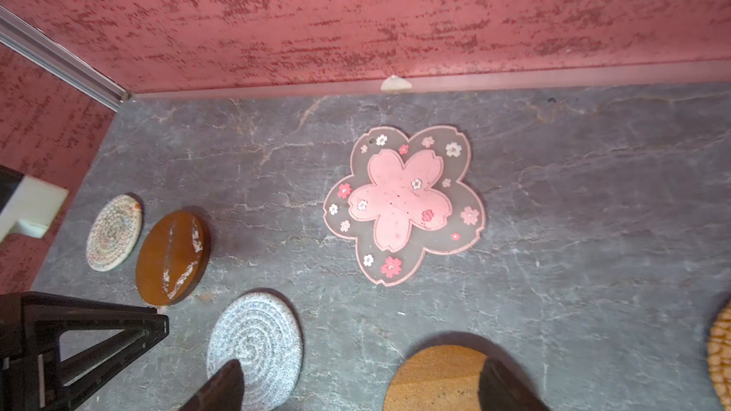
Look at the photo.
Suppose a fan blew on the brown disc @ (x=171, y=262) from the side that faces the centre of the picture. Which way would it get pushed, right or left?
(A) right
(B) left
(B) left

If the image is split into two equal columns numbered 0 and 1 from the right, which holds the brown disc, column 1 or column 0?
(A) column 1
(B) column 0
(A) column 1

